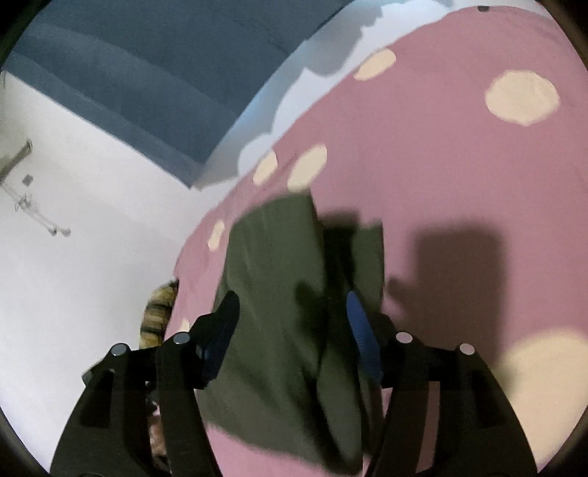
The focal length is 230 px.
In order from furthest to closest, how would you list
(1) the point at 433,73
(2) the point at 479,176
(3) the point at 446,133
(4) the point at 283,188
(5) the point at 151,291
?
(5) the point at 151,291 → (4) the point at 283,188 → (1) the point at 433,73 → (3) the point at 446,133 → (2) the point at 479,176

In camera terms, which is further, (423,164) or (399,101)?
(399,101)

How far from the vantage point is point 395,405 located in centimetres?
4.7

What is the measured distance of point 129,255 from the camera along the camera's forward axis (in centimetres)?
110.8

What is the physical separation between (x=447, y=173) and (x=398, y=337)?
15.7 centimetres

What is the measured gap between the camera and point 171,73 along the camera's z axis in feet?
1.627

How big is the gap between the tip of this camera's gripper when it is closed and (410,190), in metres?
0.145

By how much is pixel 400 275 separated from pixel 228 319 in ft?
0.430

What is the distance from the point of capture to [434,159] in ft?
0.580

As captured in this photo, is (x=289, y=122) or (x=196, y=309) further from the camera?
(x=289, y=122)

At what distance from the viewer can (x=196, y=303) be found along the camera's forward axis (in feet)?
1.850

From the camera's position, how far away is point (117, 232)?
3.577 ft

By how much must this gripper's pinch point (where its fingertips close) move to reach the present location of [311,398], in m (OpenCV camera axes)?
(0.013, 0.101, 0.032)

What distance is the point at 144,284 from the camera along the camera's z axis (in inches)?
44.00

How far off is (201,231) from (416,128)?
2.758 feet

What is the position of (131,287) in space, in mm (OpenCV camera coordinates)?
(-952, 278, 1049)

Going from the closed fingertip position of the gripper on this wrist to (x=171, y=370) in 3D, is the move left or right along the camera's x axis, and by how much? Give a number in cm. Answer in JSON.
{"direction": "left", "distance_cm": 4.2}

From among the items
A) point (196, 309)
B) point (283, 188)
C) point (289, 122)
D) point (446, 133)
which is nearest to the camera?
point (446, 133)

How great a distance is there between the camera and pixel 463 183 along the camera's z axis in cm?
14.3

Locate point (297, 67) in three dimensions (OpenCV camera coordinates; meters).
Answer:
(0.005, -0.548, 0.575)

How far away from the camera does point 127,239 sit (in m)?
1.132

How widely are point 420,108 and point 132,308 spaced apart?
1449 millimetres

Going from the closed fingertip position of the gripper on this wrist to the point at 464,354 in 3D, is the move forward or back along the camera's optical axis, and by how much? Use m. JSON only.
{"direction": "back", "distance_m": 0.070}

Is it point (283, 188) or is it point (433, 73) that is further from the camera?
point (283, 188)

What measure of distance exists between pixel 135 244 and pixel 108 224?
23.6 centimetres

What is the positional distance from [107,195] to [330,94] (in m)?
1.368

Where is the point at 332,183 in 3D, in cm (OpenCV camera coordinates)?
(5.1, -7.7, 30.4)
